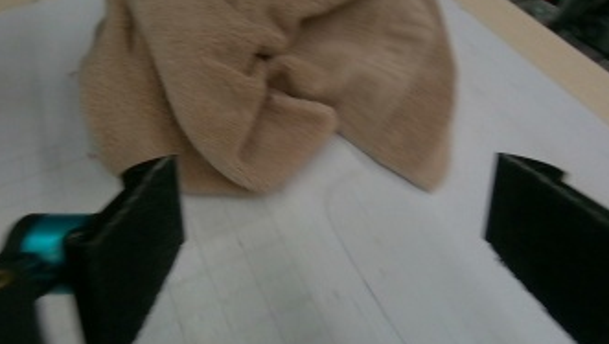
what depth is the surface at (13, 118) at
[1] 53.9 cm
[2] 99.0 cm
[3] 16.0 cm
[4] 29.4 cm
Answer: 4
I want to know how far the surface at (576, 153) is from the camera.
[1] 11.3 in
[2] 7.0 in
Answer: 1
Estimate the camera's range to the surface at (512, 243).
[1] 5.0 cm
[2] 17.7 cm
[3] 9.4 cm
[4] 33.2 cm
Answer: 3
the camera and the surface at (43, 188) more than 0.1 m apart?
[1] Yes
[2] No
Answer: 1
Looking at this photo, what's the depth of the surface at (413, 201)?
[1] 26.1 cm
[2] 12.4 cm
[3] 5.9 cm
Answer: 1
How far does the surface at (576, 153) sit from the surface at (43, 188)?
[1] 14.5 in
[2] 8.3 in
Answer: 1
